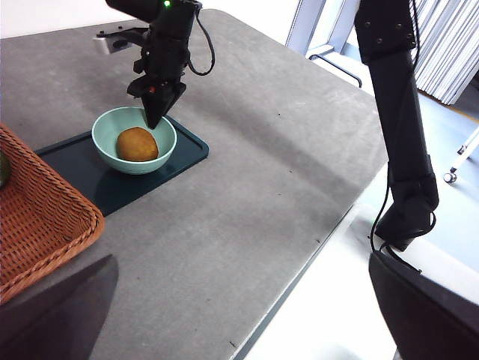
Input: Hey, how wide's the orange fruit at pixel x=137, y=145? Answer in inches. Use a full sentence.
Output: In reality, the orange fruit at pixel x=137, y=145 is 2.3 inches wide.
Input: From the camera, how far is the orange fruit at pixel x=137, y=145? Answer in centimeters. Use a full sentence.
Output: The range from the camera to the orange fruit at pixel x=137, y=145 is 52.5 centimeters.
